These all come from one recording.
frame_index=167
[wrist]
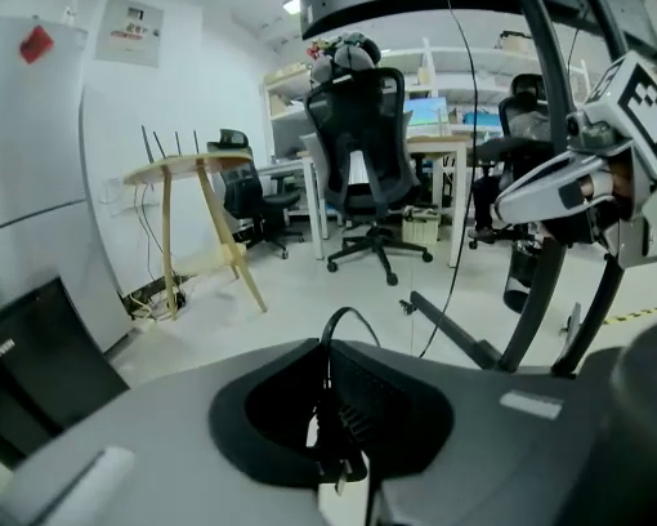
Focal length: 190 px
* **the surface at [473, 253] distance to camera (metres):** 1.2
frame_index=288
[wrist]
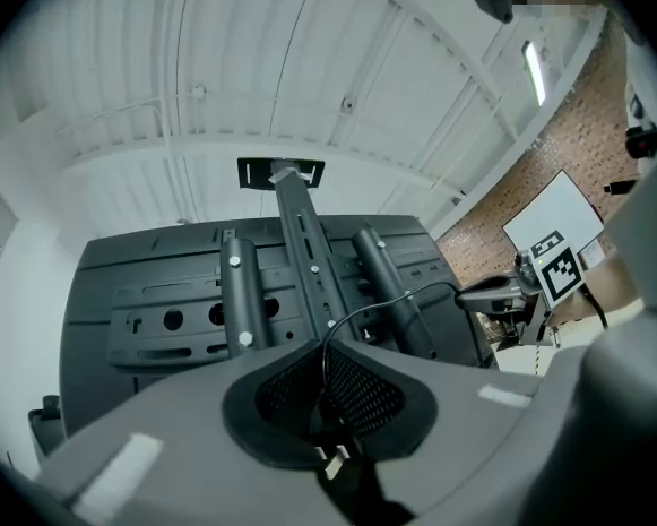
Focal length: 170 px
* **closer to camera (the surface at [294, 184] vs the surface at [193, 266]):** surface at [193, 266]
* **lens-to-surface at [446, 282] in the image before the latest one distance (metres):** 1.0
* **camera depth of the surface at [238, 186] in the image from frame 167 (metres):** 1.3
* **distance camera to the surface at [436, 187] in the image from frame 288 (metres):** 2.2
